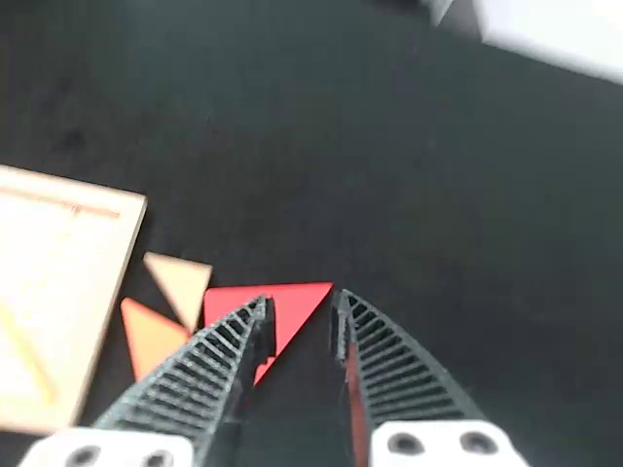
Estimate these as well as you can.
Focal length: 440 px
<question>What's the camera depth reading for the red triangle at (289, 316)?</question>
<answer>22.6 centimetres</answer>
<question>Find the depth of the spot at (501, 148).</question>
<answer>30.4 centimetres</answer>
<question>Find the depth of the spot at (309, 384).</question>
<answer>21.6 centimetres</answer>
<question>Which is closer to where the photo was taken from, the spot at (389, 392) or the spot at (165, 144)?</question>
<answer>the spot at (389, 392)</answer>
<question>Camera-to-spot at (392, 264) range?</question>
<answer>25.2 centimetres</answer>
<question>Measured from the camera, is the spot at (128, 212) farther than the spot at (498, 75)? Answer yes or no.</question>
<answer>no</answer>
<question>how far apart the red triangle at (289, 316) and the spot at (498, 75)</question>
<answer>24.5 centimetres</answer>
